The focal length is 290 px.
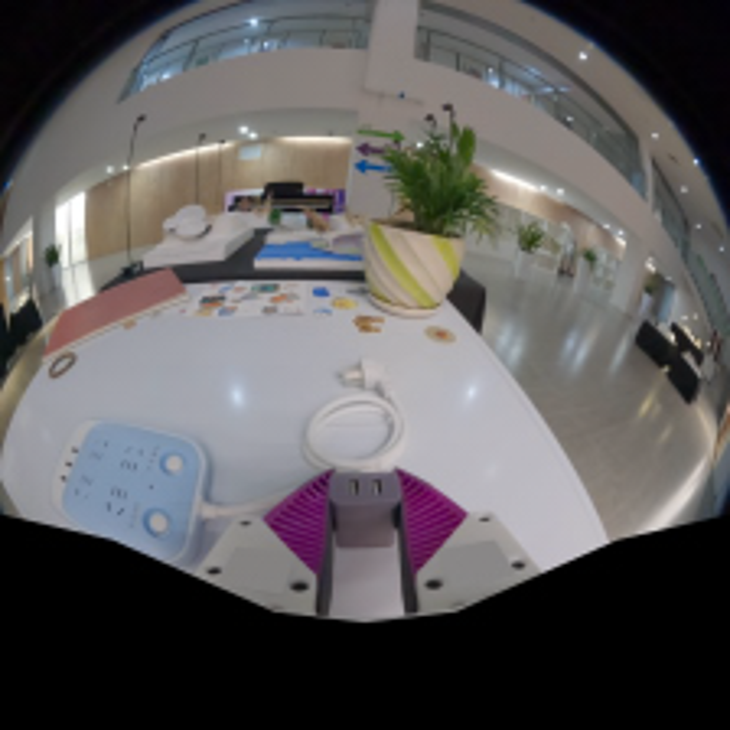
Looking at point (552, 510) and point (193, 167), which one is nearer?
point (552, 510)

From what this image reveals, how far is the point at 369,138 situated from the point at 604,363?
378.9cm

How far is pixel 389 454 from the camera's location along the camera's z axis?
23.8 centimetres

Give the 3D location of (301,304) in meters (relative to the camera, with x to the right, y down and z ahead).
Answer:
(-0.113, -0.104, 0.488)

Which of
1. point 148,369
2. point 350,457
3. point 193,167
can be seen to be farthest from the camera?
point 193,167

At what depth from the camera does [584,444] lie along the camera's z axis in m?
1.319

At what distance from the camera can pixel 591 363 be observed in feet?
7.339

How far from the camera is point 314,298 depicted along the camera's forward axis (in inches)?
20.38

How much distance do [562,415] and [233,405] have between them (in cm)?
195.5

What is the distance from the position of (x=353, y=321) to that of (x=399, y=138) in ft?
11.366

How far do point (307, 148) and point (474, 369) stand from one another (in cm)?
570.1

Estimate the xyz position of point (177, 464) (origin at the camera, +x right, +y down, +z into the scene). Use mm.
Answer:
(-140, 75, 168)

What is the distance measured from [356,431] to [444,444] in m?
0.087

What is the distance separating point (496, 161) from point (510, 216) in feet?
5.493

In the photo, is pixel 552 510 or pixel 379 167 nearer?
pixel 552 510

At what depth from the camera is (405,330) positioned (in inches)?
17.79

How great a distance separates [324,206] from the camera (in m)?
3.287

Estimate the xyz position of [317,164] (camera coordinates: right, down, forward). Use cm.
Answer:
(-90.4, -379.3, 439.5)

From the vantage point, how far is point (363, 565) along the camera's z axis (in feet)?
0.527

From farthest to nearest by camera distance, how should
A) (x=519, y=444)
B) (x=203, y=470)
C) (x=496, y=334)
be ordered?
(x=496, y=334)
(x=519, y=444)
(x=203, y=470)

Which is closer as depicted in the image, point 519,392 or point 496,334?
point 519,392

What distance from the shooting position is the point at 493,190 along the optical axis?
4.669m

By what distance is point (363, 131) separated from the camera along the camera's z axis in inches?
102.12
